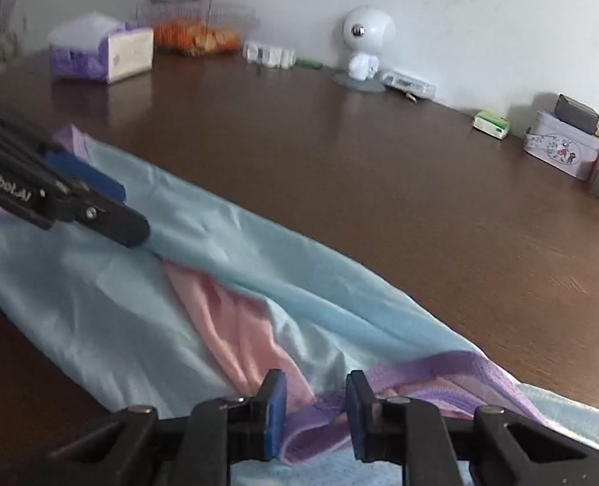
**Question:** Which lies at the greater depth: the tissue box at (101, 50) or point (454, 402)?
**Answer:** When the tissue box at (101, 50) and point (454, 402) are compared by camera distance, the farther is the tissue box at (101, 50).

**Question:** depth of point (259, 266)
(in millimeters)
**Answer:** From the lens, point (259, 266) is about 236 millimeters away.

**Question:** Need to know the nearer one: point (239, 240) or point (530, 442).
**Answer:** Of point (239, 240) and point (530, 442), the lower depth value goes to point (530, 442).

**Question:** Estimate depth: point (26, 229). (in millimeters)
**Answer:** The camera depth at point (26, 229) is 237 millimeters.

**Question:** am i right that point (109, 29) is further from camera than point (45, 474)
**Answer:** Yes.

